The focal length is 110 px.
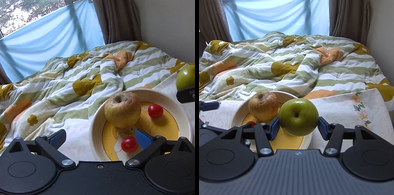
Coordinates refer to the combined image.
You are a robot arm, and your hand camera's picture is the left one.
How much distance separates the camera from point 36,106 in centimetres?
57.9

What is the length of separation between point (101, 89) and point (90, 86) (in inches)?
3.73

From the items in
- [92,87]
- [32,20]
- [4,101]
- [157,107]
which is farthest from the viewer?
[32,20]

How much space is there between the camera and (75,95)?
60.5 centimetres

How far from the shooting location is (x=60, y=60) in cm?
99.7

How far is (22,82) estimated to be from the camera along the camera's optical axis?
80.9 centimetres

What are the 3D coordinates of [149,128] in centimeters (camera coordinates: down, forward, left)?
(6.1, 20.2, -10.5)

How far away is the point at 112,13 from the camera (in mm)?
952

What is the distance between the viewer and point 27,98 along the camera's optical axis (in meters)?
0.654

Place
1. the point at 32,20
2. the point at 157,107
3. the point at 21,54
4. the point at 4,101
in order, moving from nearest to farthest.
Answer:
1. the point at 157,107
2. the point at 4,101
3. the point at 32,20
4. the point at 21,54

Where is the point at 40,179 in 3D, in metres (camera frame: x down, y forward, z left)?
(0.041, 0.040, 0.030)

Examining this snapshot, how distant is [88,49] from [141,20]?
2.445 feet

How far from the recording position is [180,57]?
0.742 metres

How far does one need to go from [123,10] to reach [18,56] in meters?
1.331

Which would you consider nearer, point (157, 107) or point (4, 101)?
point (157, 107)

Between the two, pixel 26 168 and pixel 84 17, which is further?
pixel 84 17

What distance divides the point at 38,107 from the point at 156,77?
0.663 meters

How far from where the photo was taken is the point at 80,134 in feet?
0.793

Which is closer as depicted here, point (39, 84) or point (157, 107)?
point (157, 107)

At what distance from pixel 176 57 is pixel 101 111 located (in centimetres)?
98.0

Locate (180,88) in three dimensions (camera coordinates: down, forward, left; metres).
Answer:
(-0.014, 0.119, -0.111)

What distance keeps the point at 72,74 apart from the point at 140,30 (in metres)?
0.951

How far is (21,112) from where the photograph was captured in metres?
0.602
